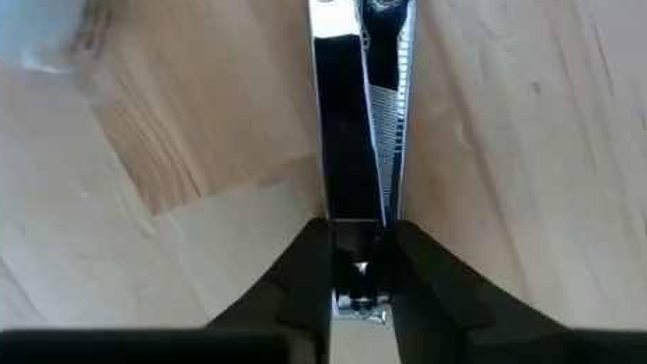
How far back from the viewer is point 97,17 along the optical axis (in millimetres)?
86

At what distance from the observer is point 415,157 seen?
0.304ft

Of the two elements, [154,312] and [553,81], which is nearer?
[553,81]

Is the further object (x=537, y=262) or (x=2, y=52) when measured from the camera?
(x=537, y=262)

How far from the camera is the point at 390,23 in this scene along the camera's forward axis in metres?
0.082

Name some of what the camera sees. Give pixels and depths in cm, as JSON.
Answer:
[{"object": "silvery clipper", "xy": [362, 102], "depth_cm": 8.6}]

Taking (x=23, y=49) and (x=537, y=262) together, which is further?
(x=537, y=262)

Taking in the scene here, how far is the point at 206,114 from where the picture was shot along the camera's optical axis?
3.60 inches

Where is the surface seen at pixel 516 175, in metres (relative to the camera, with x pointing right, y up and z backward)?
(0.039, 0.001, -0.093)

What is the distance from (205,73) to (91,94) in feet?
0.080

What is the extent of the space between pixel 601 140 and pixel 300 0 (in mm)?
65

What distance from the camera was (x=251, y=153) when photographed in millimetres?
94

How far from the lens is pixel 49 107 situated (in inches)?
3.64

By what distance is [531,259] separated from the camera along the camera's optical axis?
0.100 m

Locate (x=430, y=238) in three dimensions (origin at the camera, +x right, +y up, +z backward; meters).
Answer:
(0.022, -0.011, -0.093)

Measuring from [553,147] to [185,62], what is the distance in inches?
2.95

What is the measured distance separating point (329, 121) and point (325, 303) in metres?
0.035

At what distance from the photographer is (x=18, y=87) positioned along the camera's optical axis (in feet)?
0.299
